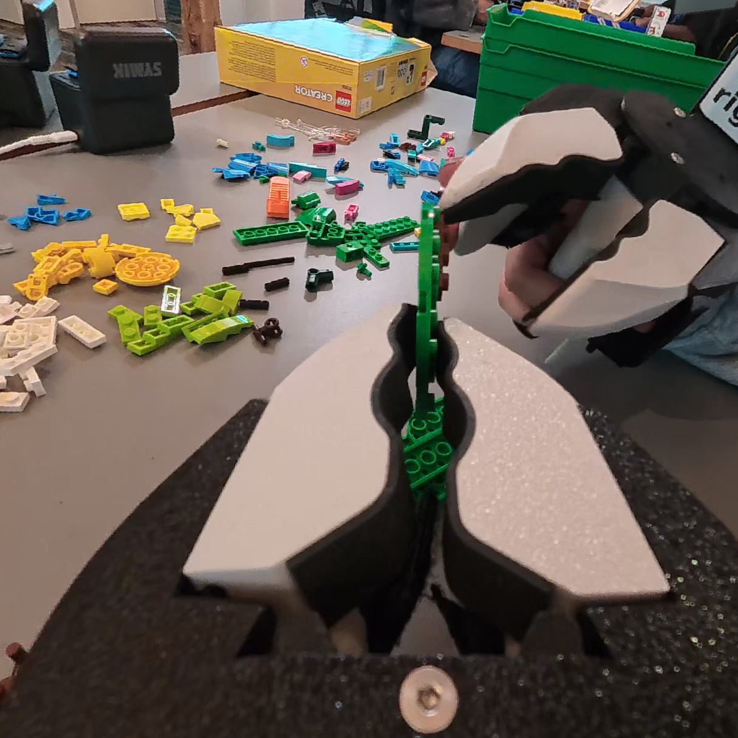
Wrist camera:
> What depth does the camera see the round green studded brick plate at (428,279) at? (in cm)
About 11.3cm from the camera.
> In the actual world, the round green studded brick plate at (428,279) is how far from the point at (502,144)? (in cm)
Straight line: 6.6cm.
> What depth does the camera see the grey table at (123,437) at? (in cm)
Approximately 21.0cm.
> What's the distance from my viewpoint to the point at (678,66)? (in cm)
I'd estimate 49.3cm.
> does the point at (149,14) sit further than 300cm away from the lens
yes
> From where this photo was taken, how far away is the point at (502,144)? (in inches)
It's 5.8in away.
